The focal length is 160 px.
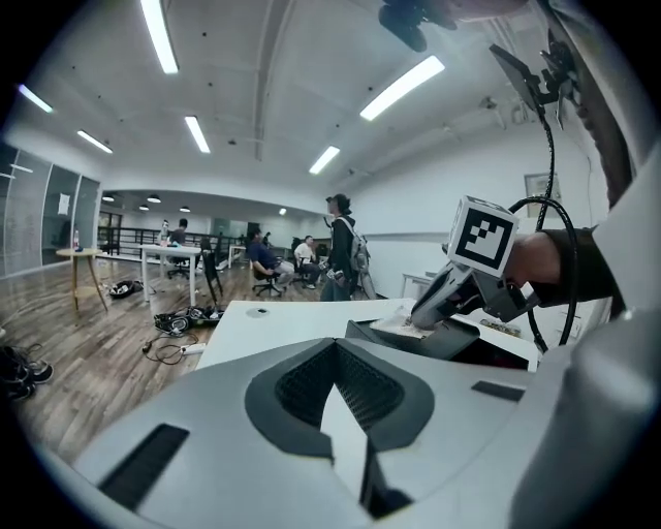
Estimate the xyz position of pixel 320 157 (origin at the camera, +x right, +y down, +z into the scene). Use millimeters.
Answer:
(-246, -2138, 2841)

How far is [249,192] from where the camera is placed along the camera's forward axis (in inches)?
144.56

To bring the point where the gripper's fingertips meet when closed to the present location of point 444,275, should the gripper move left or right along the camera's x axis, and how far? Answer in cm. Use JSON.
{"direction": "right", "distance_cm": 16.6}

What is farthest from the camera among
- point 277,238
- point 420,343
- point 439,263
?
point 277,238

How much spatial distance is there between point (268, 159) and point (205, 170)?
5.571 feet

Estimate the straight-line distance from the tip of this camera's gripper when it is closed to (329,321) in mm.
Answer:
320

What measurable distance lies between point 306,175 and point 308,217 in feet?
4.538

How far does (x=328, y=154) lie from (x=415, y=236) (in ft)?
7.423

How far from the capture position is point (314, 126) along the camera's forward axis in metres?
2.469

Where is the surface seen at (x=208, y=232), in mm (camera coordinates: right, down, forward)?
(-3615, -839, 3787)

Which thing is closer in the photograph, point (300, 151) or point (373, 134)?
point (373, 134)

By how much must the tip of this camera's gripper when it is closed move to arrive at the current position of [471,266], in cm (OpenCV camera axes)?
(13.7, -4.9, 2.1)

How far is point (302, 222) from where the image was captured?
5.043m

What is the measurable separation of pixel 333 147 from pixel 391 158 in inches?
53.14

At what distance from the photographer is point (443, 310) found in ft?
0.582

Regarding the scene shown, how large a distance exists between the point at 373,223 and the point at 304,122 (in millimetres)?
2618

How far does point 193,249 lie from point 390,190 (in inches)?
144.90

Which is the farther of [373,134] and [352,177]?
[352,177]

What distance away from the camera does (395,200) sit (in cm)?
299.6

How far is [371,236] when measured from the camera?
368.2cm

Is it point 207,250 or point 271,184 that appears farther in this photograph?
point 271,184

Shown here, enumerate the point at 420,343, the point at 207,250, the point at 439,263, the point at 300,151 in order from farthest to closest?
the point at 300,151, the point at 439,263, the point at 207,250, the point at 420,343

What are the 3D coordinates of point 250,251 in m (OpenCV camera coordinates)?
(-1.358, -0.170, 2.398)

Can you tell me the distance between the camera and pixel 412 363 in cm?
6.3

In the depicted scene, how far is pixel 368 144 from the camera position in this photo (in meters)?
2.735

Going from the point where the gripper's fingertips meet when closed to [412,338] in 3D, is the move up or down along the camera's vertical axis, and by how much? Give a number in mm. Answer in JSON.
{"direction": "down", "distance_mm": 71}

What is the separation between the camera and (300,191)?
14.101 ft
